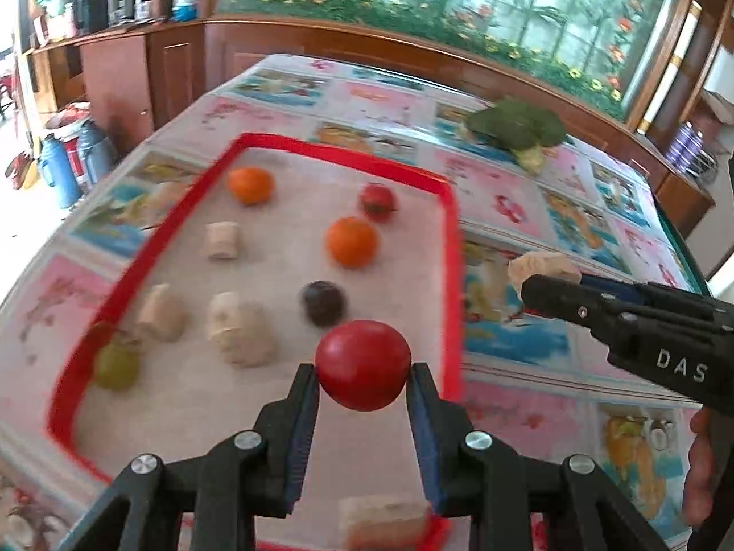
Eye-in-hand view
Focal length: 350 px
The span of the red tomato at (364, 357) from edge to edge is 3.1 centimetres.
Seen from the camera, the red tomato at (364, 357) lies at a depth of 10.9 centimetres.
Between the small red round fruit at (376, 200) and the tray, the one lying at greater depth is the small red round fruit.
